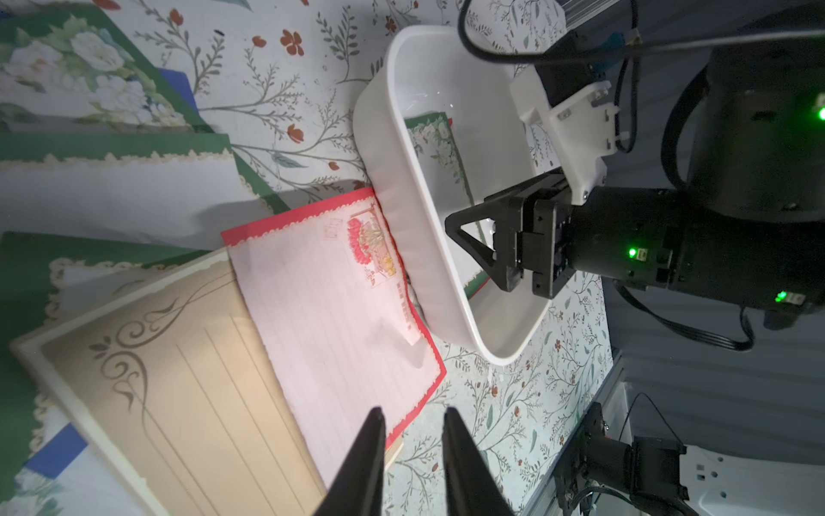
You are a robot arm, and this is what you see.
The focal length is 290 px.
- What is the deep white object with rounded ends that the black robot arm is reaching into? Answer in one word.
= Bin
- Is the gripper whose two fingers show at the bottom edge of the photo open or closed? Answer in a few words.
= It is open.
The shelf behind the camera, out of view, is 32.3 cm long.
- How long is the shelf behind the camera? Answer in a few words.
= 32.3 cm
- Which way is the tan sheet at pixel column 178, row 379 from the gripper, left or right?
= left
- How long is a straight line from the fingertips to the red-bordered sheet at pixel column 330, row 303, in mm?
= 112
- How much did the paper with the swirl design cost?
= I can't tell its price from the photo.
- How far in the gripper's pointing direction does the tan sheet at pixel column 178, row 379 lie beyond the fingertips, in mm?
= 33
